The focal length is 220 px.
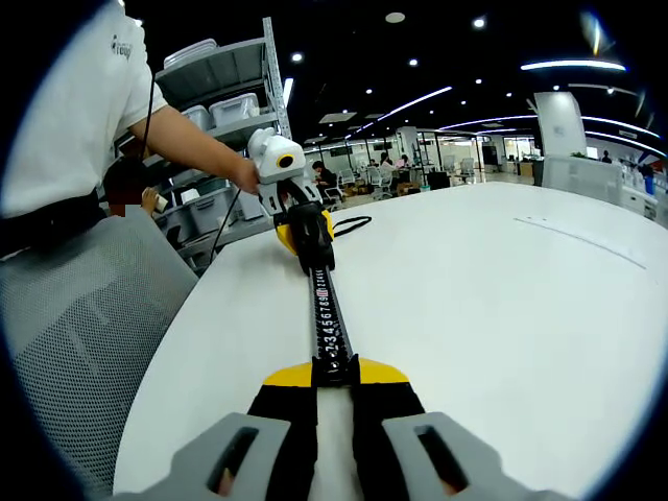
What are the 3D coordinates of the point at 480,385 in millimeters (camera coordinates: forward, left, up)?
(88, -79, -70)

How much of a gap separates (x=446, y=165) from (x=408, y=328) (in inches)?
236.28

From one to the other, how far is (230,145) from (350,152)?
4.800m

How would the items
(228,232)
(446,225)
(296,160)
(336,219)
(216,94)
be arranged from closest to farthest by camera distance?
(296,160), (446,225), (336,219), (228,232), (216,94)

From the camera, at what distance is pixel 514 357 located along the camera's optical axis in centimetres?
9.4

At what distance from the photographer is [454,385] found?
96 millimetres

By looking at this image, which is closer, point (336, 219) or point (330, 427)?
point (330, 427)

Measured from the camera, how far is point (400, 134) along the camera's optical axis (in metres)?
5.056

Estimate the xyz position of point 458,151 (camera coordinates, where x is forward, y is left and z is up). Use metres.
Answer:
(4.914, -3.352, 2.945)

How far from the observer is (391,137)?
17.596ft

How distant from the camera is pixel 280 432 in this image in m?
0.048

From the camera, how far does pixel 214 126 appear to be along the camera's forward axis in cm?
101.1

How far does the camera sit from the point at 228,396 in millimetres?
115

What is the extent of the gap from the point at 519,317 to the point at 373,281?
0.486 feet

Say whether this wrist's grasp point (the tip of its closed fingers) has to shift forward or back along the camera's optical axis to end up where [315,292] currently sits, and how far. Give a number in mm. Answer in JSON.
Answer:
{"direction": "forward", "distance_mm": 79}

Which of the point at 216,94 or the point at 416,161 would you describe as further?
the point at 416,161

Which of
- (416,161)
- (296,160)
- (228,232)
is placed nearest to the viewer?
(296,160)

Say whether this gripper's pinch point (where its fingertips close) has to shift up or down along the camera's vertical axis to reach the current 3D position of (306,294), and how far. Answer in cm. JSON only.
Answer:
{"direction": "up", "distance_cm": 2.4}

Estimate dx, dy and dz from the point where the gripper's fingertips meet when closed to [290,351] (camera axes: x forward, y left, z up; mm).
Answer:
(28, 39, -8)

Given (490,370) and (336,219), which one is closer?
(490,370)

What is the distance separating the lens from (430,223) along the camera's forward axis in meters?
0.371

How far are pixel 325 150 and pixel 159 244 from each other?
5.705 metres

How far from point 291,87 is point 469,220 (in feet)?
12.034

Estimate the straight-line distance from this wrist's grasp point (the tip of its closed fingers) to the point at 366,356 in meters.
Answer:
0.019

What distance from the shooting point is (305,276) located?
10.86 inches

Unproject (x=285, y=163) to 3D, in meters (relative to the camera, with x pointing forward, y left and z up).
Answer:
(0.315, 0.080, 0.148)

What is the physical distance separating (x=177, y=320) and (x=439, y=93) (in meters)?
5.604
